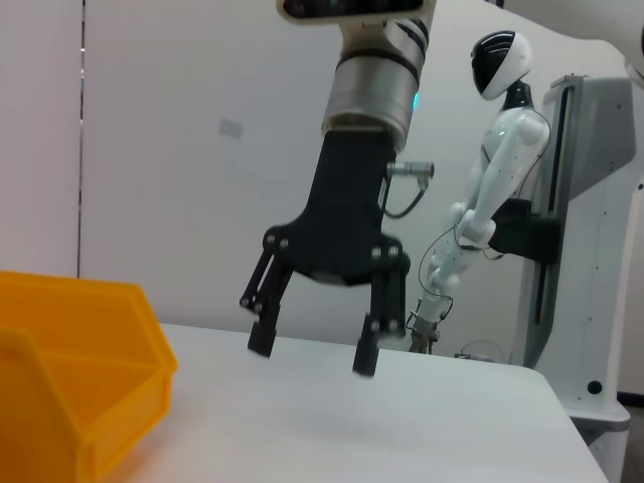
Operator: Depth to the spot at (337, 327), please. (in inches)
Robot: 31.8 inches
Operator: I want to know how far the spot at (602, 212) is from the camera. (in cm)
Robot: 183.9 centimeters
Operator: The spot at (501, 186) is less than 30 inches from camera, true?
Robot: no
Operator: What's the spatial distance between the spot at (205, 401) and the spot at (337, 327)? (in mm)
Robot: 281 millimeters
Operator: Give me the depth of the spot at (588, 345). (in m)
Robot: 1.923 meters
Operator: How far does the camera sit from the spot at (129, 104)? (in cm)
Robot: 79.9 centimeters
